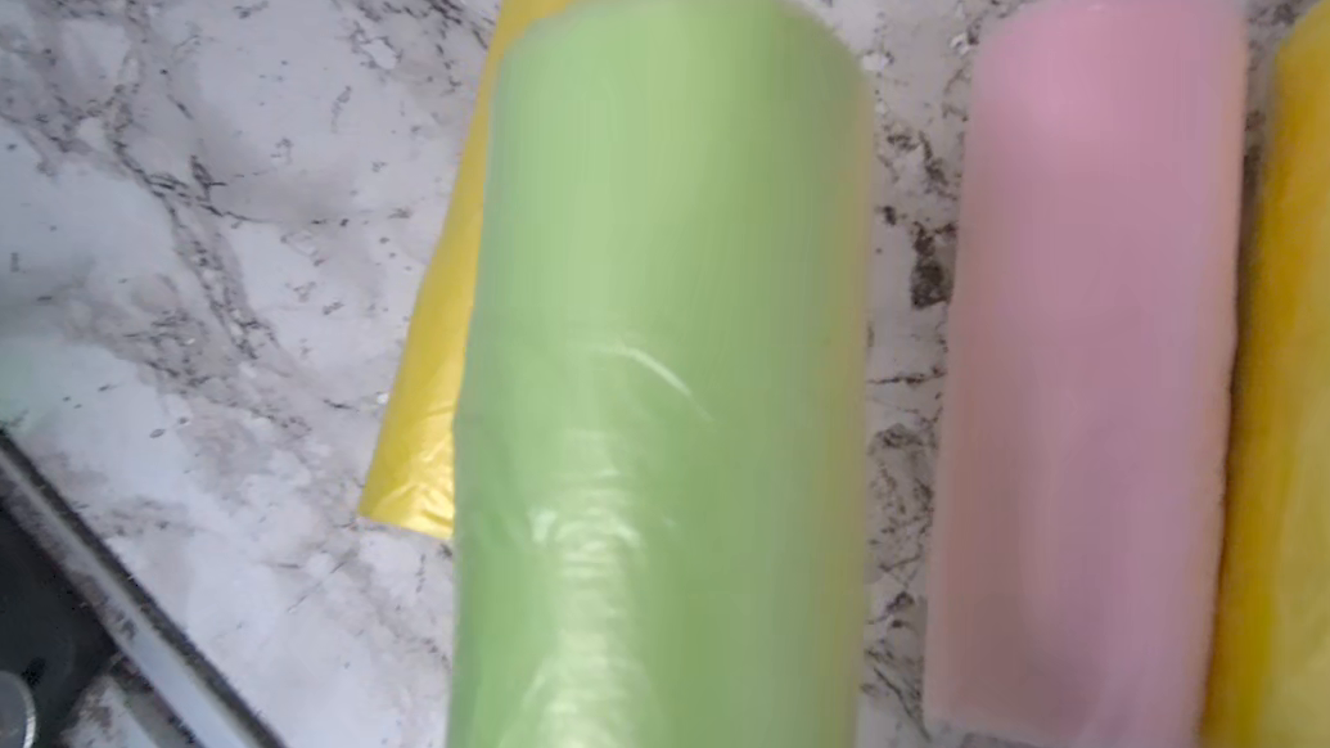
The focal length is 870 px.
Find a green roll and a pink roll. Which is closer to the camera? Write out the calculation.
Green roll: pixel (662, 387), depth ≈ 8.3 cm
Pink roll: pixel (1099, 216), depth ≈ 15.2 cm
Depths: 8.3 < 15.2
Closer: green roll
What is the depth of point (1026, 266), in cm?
15.6
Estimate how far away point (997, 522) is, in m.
0.150
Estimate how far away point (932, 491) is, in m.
0.193
